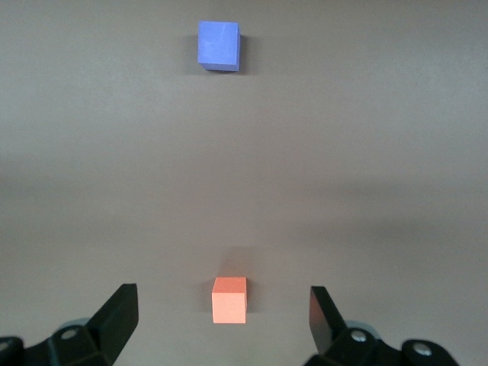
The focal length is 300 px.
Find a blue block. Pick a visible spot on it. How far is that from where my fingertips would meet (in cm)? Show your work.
Where the fingertips would meet: at (226, 291), depth: about 16.4 cm
Blue block: at (219, 37), depth: about 44.4 cm
Ahead = object depth - fingertip depth = 44.4 - 16.4 = 28.0 cm
Right of the fingertips: about -3.0 cm
Down from the fingertips: about -28.1 cm
Total distance = sqrt(ahead^2 + right^2 + down^2) = sqrt(28.0^2 + (-3.0)^2 + (-28.1)^2) = 39.8 cm
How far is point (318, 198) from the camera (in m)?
0.55
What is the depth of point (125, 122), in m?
0.53
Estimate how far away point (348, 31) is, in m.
0.49
